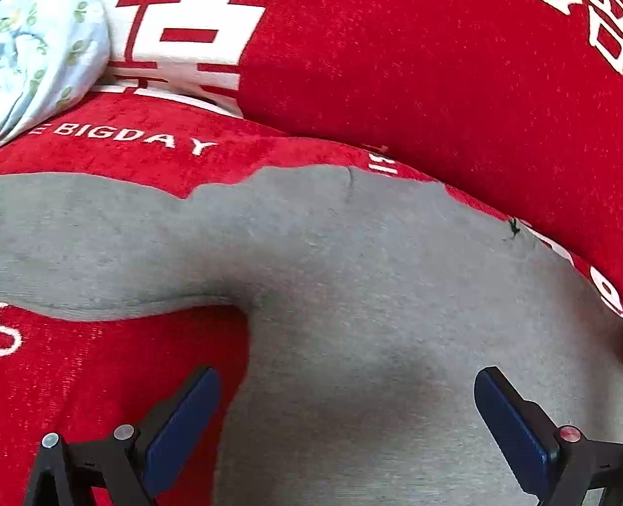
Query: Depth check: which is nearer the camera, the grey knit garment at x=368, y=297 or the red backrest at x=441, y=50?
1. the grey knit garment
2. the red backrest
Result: 1
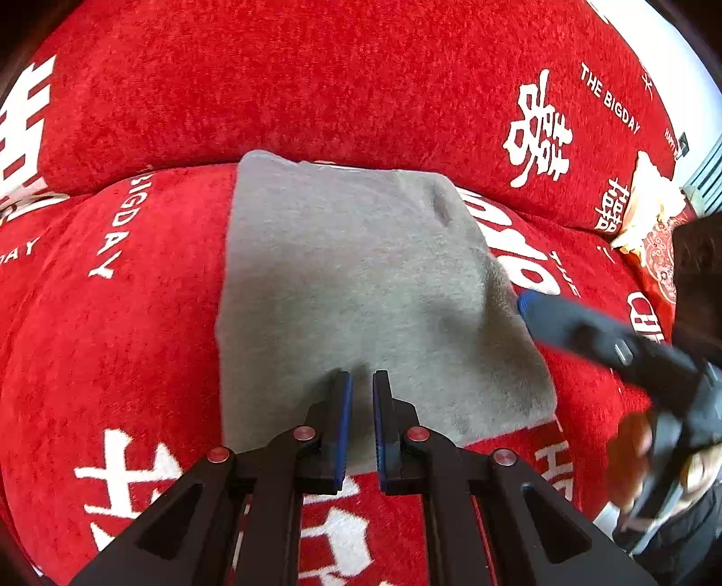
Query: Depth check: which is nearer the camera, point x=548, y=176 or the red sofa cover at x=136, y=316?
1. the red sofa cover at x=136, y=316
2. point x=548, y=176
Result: 1
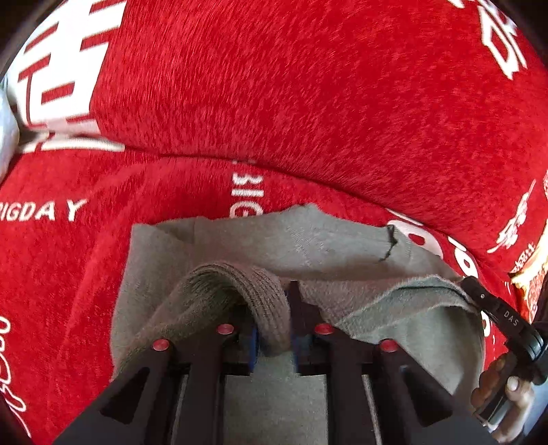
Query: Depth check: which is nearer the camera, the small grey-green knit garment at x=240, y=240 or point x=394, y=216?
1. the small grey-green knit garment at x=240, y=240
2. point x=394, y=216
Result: 1
